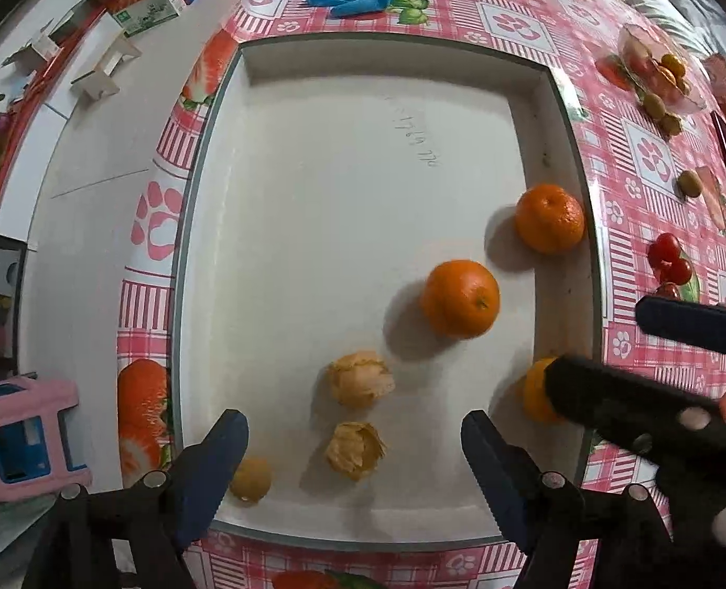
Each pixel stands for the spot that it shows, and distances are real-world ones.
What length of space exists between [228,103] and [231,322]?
0.441 ft

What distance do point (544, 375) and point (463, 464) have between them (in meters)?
0.07

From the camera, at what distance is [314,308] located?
16.5cm

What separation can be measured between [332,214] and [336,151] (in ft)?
0.14

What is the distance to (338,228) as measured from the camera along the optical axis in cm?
17.0

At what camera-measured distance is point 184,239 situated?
140 millimetres

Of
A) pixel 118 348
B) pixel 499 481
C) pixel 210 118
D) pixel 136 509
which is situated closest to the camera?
pixel 136 509

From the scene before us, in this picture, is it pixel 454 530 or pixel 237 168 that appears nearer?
pixel 454 530

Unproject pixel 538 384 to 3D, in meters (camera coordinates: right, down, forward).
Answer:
(0.087, 0.042, 0.138)

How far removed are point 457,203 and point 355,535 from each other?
0.19m

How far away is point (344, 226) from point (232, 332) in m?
0.08

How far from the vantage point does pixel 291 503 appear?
0.15 metres

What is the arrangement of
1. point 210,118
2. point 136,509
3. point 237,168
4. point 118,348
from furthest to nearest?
1. point 237,168
2. point 210,118
3. point 118,348
4. point 136,509

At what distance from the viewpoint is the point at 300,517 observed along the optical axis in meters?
0.14

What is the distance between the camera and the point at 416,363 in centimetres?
16.1

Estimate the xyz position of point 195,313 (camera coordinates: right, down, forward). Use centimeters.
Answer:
(-8.5, 0.8, 15.0)

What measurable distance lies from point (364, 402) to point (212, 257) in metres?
0.11

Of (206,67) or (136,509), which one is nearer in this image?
(136,509)

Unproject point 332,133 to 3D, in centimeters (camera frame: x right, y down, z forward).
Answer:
(-1.8, -9.8, 17.9)

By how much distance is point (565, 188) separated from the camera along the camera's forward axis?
16.0cm

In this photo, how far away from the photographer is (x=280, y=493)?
151 mm

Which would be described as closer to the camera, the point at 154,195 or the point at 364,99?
the point at 154,195

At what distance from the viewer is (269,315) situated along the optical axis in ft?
0.54
